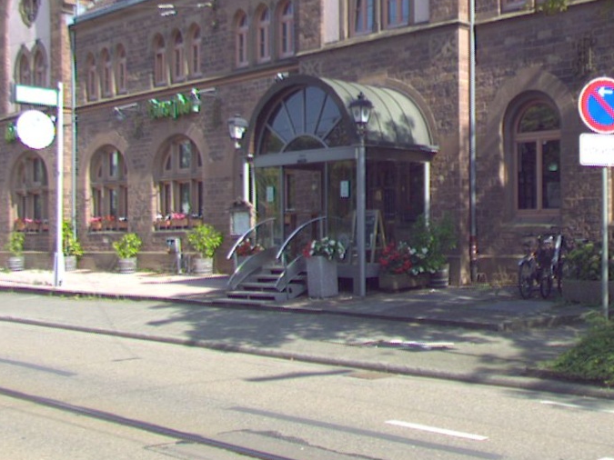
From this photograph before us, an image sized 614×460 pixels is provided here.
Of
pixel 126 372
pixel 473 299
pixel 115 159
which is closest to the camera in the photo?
pixel 126 372

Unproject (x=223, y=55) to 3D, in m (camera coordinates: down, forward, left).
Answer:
(-4.53, 24.84, 2.15)

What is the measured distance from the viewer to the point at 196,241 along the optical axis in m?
25.0

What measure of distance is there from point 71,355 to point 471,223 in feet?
27.5

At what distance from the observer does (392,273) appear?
56.8 ft

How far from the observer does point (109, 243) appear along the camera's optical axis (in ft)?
97.0

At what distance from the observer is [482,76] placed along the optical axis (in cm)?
1807

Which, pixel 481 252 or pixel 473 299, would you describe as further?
pixel 481 252

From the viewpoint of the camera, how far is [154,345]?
1487 centimetres

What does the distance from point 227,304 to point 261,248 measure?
2327 millimetres

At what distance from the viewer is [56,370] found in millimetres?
11274

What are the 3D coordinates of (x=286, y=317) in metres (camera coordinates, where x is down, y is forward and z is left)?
(1.51, 16.30, 0.33)

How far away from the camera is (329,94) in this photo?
17.7 metres

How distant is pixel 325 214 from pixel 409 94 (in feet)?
11.9

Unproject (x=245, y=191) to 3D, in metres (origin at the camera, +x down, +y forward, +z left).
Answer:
(-0.81, 20.02, 1.27)

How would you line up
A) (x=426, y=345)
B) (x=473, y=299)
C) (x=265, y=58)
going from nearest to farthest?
(x=426, y=345)
(x=473, y=299)
(x=265, y=58)

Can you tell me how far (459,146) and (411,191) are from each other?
70.7 inches

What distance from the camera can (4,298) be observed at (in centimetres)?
2508

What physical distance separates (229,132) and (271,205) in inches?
223

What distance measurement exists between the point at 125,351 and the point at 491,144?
8.27m

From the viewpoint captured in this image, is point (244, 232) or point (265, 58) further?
point (265, 58)

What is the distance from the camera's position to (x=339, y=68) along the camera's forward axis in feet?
68.0

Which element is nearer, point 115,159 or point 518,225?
point 518,225
